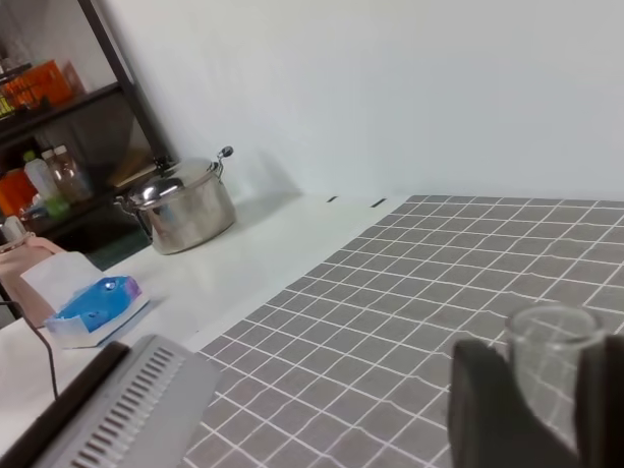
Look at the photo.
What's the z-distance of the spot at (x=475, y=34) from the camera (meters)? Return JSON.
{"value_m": 0.819}
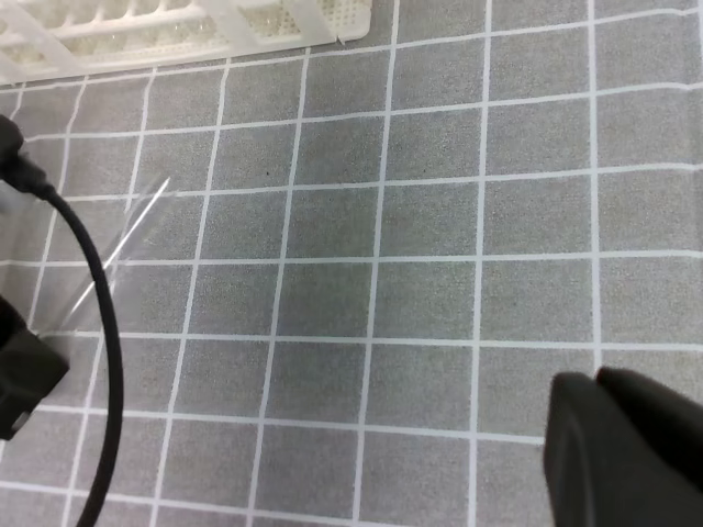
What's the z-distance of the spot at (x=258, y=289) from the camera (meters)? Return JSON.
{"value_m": 0.328}
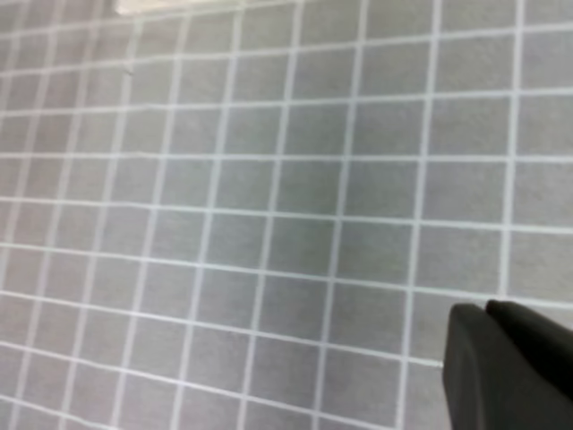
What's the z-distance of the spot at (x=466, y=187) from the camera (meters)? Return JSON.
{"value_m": 0.312}
